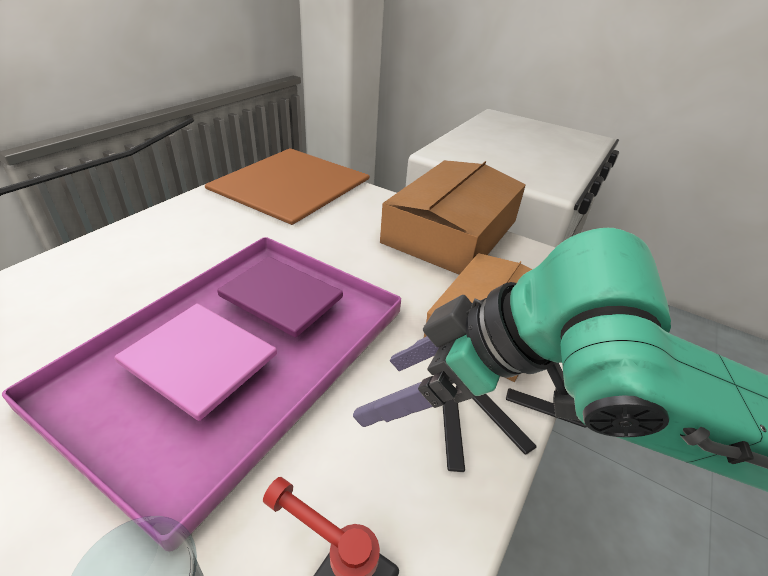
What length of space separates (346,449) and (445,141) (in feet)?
3.797

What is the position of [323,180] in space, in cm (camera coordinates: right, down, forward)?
(-16.4, -29.2, 120.1)

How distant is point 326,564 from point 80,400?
42.1cm

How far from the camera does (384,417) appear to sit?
1.273 feet

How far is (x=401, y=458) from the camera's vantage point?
594 mm

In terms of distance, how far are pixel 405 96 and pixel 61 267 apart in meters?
1.935

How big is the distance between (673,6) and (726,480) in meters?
1.669

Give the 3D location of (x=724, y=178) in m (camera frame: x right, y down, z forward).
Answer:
(1.379, -0.443, 1.791)

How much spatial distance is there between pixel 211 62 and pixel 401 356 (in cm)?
179.1

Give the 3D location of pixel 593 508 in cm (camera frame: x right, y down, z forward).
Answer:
(64.0, 67.4, 135.2)

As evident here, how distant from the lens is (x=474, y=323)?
330 mm

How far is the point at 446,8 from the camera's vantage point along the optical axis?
2028 mm

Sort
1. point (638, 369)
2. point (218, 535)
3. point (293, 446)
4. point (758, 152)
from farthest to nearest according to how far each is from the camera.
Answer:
point (758, 152) > point (293, 446) > point (218, 535) > point (638, 369)

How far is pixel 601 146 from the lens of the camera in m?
1.537

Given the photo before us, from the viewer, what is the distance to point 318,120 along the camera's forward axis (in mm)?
1991

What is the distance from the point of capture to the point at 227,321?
0.712m

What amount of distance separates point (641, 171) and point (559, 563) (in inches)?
62.78

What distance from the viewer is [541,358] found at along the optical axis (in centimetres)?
31.7

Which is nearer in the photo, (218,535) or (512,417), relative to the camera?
(218,535)

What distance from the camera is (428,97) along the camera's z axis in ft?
7.514

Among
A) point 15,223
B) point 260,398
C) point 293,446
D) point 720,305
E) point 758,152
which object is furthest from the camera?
point 720,305

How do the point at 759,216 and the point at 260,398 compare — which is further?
the point at 759,216

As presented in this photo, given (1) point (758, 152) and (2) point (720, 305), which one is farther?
(2) point (720, 305)
